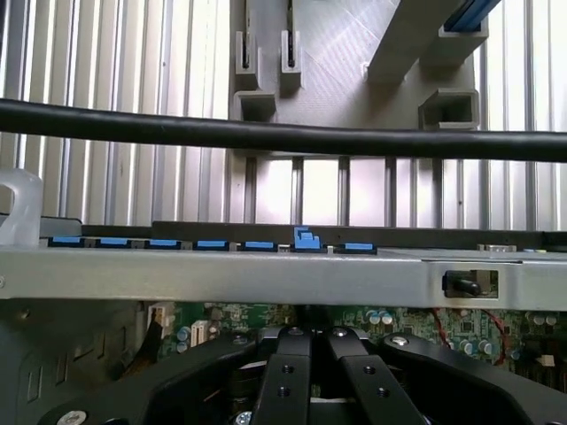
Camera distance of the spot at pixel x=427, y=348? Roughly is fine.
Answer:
Somewhere near 10 cm.
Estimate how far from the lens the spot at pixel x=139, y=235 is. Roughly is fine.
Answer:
It's roughly 28 cm from the lens.
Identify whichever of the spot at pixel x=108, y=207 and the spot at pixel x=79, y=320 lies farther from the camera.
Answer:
The farther one is the spot at pixel x=108, y=207.
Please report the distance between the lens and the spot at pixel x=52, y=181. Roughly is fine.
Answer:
Maybe 29 cm.
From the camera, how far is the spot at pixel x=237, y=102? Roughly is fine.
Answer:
About 26 cm from the camera.
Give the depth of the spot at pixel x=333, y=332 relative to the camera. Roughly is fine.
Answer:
That's 12 cm.
